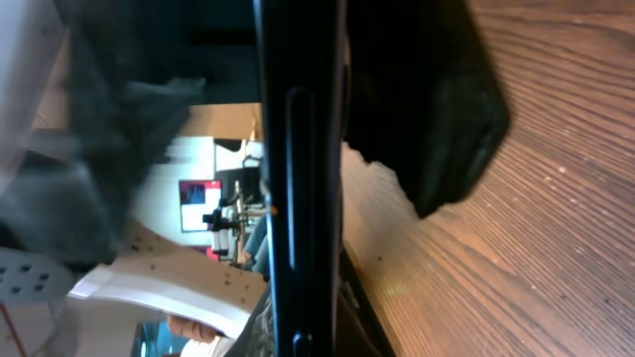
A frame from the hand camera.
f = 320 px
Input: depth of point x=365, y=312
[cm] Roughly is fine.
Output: about 46 centimeters
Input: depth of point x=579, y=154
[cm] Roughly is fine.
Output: about 19 centimeters
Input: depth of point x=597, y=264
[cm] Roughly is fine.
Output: about 18 centimeters
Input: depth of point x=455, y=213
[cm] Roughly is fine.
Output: about 29 centimeters
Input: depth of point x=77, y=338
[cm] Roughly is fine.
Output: about 404 centimeters
